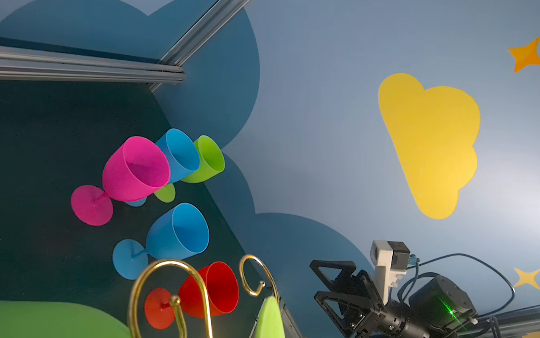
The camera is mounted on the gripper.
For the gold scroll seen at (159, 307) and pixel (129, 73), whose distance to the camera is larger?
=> pixel (129, 73)
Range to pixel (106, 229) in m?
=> approx. 0.469 m
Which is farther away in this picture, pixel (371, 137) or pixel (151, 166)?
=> pixel (371, 137)
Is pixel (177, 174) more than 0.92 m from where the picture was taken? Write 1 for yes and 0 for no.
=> 0
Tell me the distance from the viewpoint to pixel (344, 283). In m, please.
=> approx. 0.460 m
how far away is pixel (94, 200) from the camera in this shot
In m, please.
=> approx. 0.475 m
